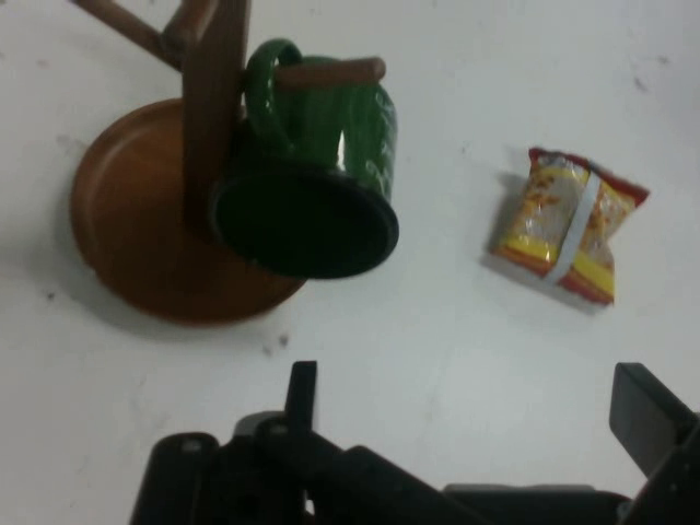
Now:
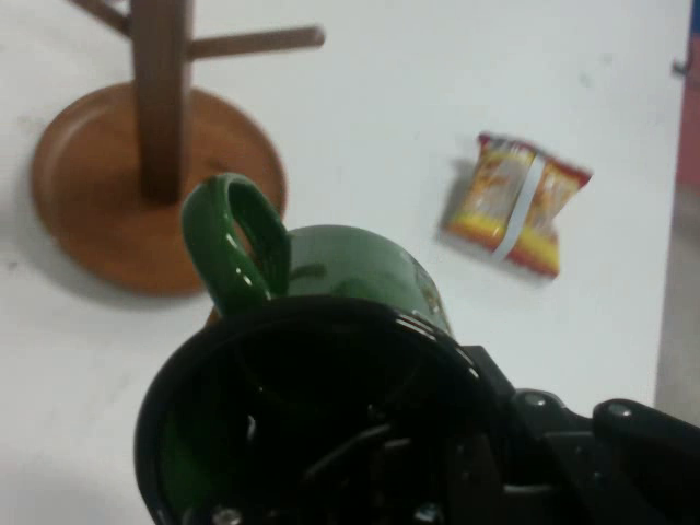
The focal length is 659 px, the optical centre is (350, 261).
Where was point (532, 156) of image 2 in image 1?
[587, 174]
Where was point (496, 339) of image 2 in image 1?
[546, 369]
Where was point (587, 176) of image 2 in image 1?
[644, 194]
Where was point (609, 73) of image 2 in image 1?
[667, 80]
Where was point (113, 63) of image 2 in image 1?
[157, 80]
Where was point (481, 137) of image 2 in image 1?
[533, 152]
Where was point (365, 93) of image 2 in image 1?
[410, 106]
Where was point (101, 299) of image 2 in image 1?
[141, 328]
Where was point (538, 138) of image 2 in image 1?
[593, 155]
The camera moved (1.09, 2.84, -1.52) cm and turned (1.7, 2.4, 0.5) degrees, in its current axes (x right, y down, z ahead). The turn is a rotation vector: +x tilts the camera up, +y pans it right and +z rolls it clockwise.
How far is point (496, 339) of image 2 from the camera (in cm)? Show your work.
Match in image 1: (546, 369)
Lens distortion: small
With the camera's turn undone = (546, 369) rotated by (-1.7, -2.4, -0.5) degrees = (518, 386)
Shift in y = 386 - 339 = 47 px
Pixels from centre = 386 - 261 = 125 px
Depth = (focal length * move down - pixels from centre * move ahead) / shift = (659 * 2.84 - 125 * (-1.52)) / 47 = (1871.56 - (-190)) / 47 = 2061.56 / 47 = 43.9 cm
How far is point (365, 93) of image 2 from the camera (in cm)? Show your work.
Match in image 1: (410, 106)
Lens distortion: small
With the camera's turn undone = (410, 106) rotated by (-1.7, -2.4, -0.5) degrees = (381, 127)
Shift in y = 127 - 93 = 34 px
Pixels from centre = 127 - 261 = -134 px
Depth = (focal length * move down - pixels from centre * move ahead) / shift = (659 * 2.84 - (-134) * (-1.52)) / 34 = (1871.56 - 203.68) / 34 = 1667.88 / 34 = 49.1 cm
